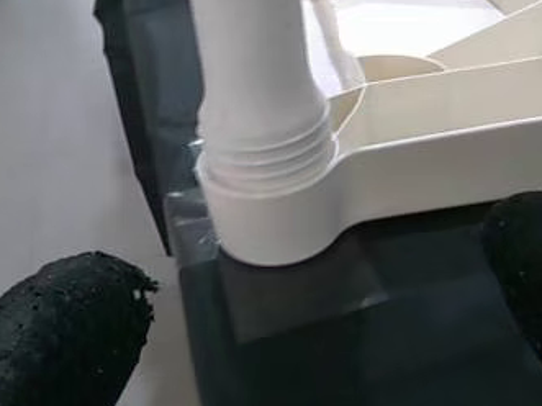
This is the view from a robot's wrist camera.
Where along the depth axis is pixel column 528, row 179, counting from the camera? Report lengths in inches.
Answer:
9.9
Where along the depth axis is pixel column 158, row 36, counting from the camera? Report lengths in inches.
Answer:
18.3
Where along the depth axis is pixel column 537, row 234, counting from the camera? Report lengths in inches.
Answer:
3.4
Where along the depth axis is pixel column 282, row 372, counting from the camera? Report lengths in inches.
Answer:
8.3
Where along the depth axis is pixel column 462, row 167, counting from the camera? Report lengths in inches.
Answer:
9.8
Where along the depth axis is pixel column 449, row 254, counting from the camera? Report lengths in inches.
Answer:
9.5
